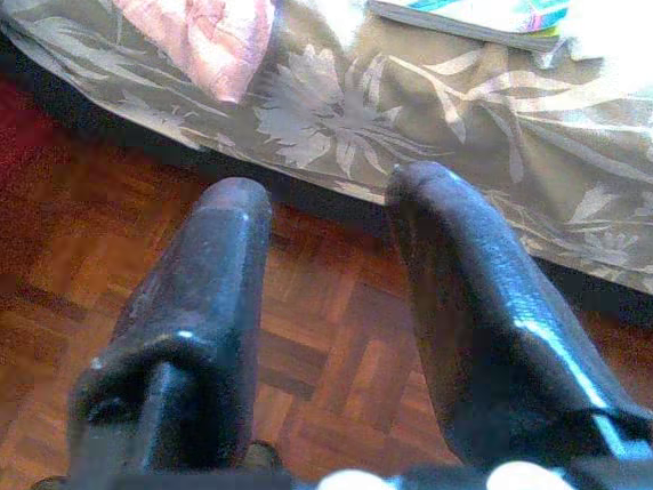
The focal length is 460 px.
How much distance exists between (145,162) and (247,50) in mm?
516

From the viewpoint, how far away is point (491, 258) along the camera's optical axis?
0.210ft

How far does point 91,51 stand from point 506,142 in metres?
0.434

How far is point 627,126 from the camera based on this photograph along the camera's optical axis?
370 millimetres

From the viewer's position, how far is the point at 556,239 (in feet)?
1.695

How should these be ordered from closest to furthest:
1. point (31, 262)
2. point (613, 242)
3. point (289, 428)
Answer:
point (613, 242) < point (289, 428) < point (31, 262)

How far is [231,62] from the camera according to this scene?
1.294ft

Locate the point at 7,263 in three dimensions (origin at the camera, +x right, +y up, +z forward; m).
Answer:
(-0.568, -0.033, 0.809)

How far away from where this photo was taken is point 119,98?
0.561m

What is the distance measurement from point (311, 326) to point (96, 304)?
1.213 feet

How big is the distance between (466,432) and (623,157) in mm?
405

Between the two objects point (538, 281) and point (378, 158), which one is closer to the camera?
point (538, 281)

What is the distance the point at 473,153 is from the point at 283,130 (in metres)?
0.206

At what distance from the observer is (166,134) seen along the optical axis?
23.88 inches

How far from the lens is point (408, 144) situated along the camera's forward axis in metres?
0.457

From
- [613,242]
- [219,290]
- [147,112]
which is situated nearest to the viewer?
[219,290]

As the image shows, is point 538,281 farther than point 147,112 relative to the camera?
No

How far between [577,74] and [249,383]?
1.291ft

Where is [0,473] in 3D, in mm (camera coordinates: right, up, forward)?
(-494, -346, 687)

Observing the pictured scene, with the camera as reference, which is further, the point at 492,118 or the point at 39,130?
the point at 39,130

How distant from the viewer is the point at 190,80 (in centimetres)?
47.4

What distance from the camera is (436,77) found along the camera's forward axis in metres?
0.380

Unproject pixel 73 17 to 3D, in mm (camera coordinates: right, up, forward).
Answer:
(-248, 223, 449)
